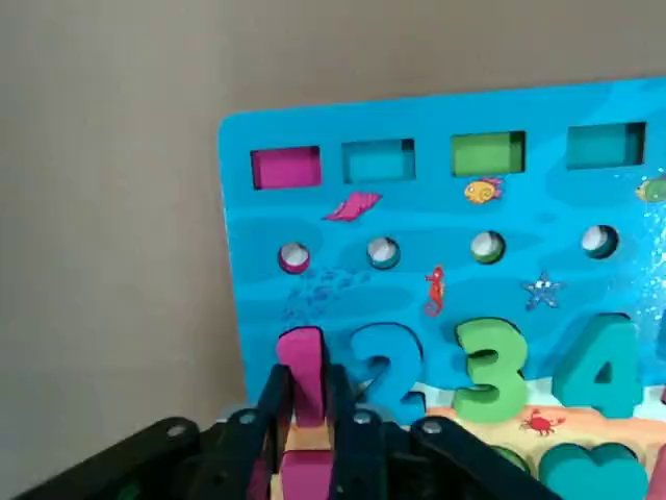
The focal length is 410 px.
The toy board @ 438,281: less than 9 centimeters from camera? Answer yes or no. No.
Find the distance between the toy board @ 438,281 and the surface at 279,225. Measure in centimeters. 5.9 centimeters.
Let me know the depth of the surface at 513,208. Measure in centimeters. 13.7 centimeters.
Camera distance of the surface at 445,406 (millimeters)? 153 millimeters.
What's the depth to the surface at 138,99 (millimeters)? 156 millimeters.
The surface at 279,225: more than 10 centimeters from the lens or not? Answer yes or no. Yes.
